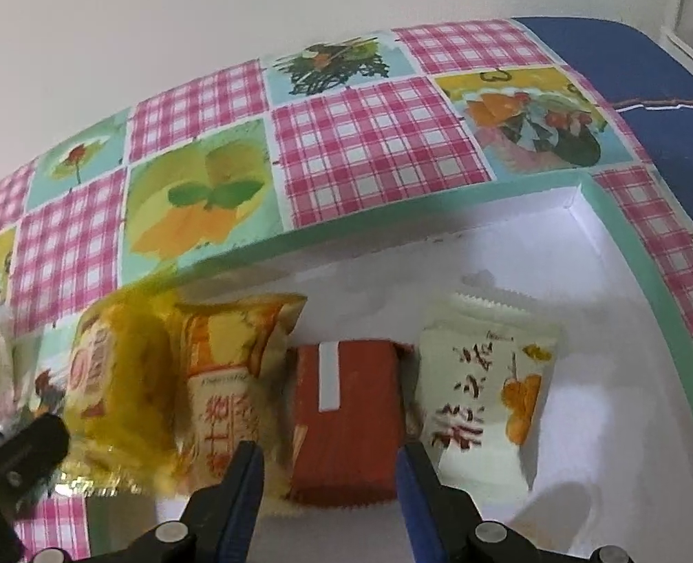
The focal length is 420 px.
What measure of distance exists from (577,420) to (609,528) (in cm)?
5.4

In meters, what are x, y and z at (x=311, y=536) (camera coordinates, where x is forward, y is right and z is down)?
(0.160, -0.014, 0.110)

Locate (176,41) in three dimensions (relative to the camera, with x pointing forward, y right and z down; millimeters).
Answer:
(314, -146, -221)

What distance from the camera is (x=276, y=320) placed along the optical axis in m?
0.186

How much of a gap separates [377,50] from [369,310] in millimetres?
243

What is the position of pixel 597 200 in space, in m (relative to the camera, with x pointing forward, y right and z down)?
(0.201, 0.138, -0.049)

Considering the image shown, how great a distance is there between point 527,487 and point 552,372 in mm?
56

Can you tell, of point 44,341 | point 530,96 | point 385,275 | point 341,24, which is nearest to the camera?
point 385,275

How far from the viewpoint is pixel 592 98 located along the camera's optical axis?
27.4 cm

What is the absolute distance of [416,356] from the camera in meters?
0.179

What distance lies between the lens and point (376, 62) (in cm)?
31.6

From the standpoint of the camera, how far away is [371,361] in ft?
0.542

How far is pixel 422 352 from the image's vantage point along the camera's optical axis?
0.588 ft

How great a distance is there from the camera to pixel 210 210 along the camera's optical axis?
26.3 cm

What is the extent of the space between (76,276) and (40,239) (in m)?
0.077

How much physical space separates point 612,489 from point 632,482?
11mm

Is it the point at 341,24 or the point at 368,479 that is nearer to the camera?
the point at 368,479

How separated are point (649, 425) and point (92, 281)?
0.345m

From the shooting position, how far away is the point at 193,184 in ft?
0.911

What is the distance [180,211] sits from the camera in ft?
0.879

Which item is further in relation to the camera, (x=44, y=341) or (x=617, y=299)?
(x=44, y=341)

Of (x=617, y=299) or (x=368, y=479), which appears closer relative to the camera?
(x=368, y=479)

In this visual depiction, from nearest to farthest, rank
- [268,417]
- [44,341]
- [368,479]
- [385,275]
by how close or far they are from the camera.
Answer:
[368,479] < [268,417] < [385,275] < [44,341]
